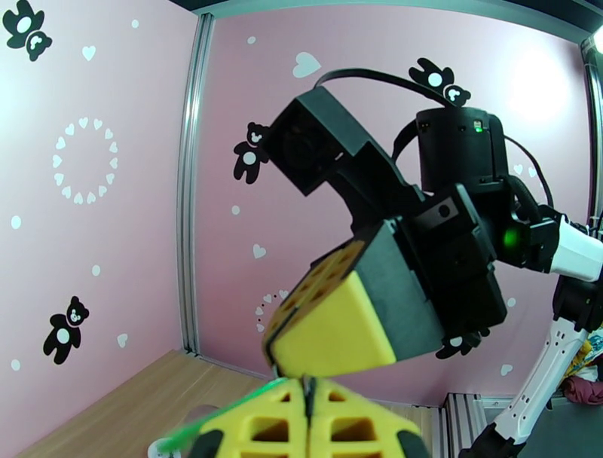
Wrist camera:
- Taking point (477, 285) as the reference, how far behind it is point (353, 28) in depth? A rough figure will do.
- 19 in.
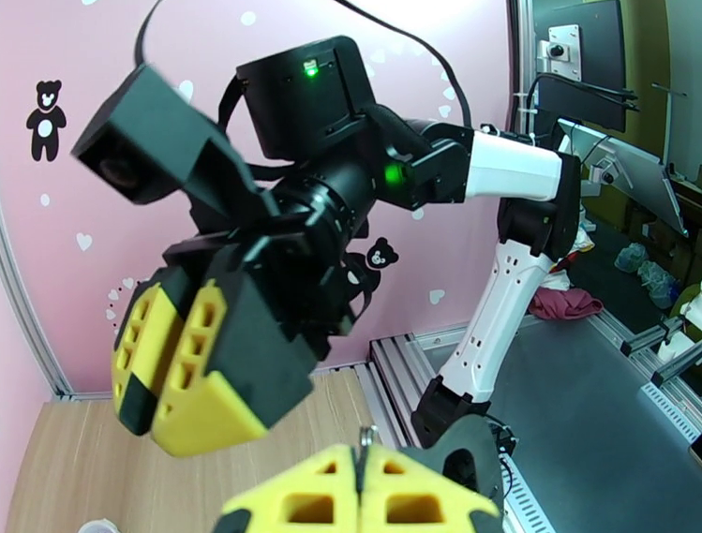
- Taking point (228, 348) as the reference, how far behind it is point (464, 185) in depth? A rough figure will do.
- 5 in.
